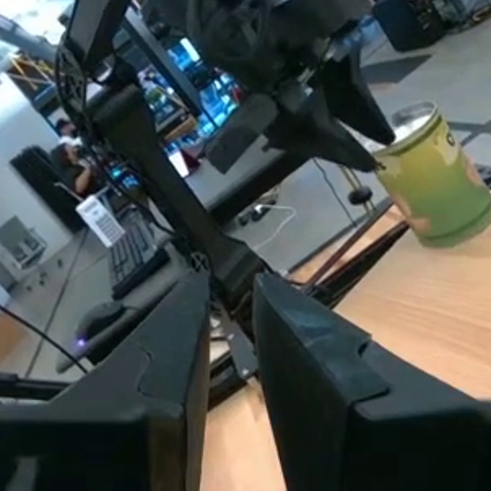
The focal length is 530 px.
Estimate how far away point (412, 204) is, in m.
0.426
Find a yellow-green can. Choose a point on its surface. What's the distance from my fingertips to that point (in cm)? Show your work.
Where the fingertips would meet: pixel (237, 290), depth ≈ 10.9 cm
Yellow-green can: pixel (434, 173), depth ≈ 40.3 cm
Forward = object depth − fingertip depth = 40.3 − 10.9 = 29.4 cm
Right of the fingertips ≈ 18.1 cm
Down from the fingertips ≈ -4.0 cm
Distance = √(forward² + right² + down²) = √(29.4² + 18.1² + (-4.0)²) = 34.8 cm
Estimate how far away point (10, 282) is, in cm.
509.9
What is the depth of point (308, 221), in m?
3.170
